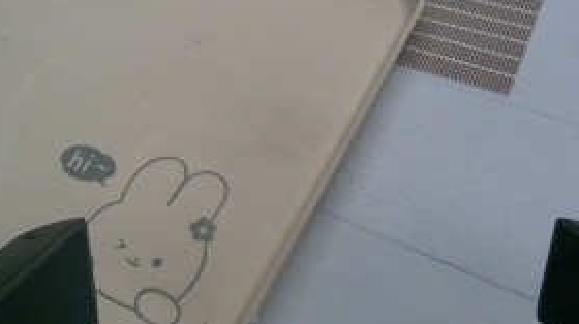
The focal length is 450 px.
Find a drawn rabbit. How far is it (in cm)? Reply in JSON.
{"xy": [151, 246], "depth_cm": 19.6}
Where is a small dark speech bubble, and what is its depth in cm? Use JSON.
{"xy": [87, 164], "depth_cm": 22.1}
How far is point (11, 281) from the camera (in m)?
0.07
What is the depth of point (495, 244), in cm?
18.5
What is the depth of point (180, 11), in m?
0.27
